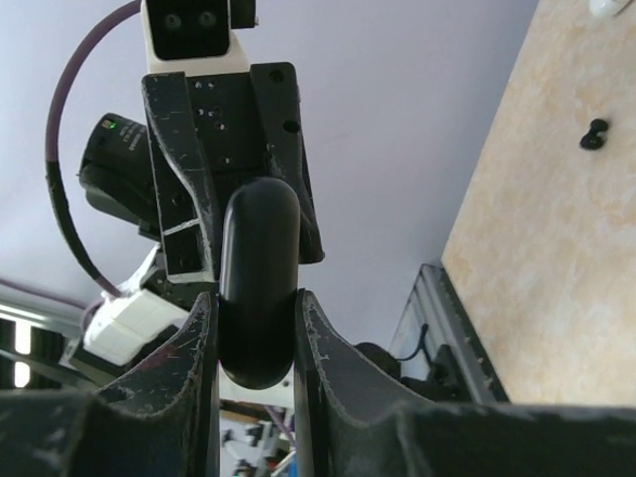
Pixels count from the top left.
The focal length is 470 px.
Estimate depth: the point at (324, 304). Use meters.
The depth is 0.856 meters.
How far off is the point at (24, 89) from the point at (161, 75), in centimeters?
Roughly 64.5 centimeters.
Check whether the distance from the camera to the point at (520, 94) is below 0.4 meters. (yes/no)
no
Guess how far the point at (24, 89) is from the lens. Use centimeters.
That's 70.5 centimeters.
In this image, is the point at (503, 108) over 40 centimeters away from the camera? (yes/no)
yes
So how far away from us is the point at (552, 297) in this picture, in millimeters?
426 millimeters or so.
